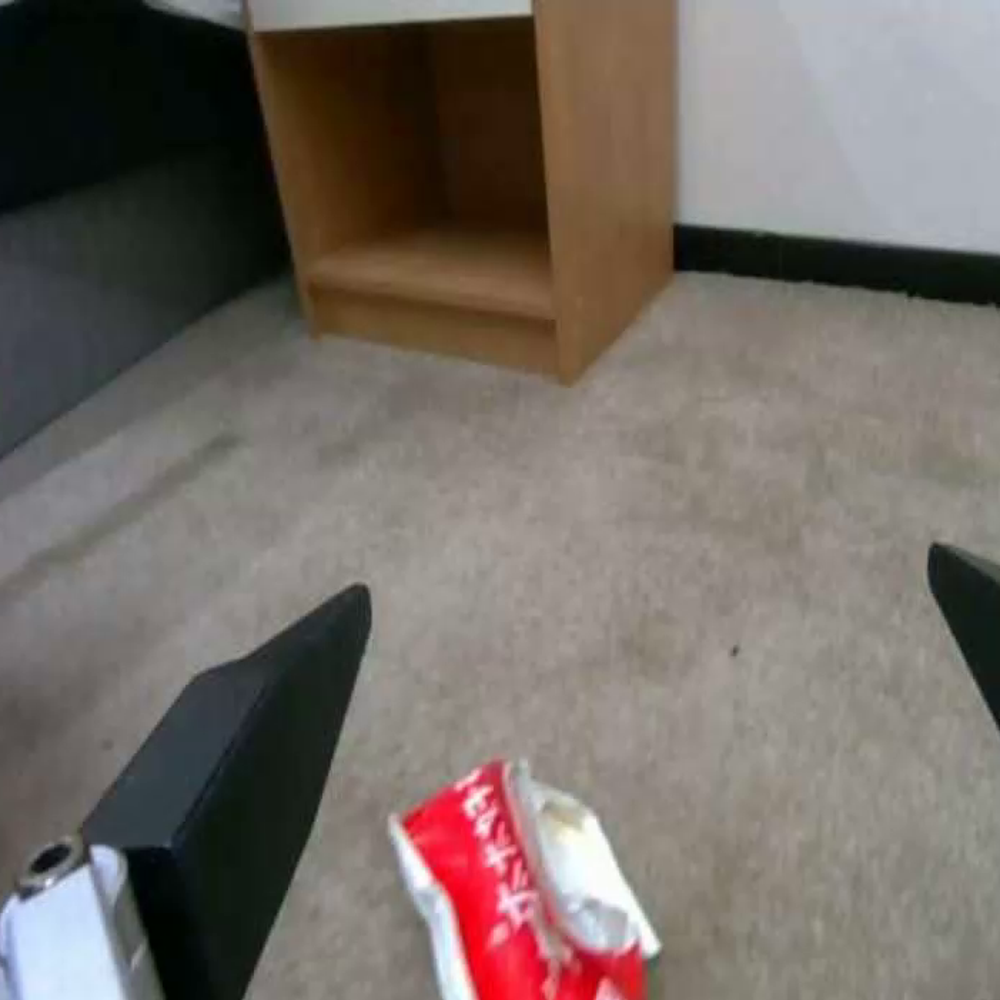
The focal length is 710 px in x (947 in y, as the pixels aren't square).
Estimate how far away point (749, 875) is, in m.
0.359
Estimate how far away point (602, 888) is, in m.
0.340
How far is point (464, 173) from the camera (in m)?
1.077
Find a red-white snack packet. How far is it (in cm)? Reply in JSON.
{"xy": [541, 936], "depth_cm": 31.9}
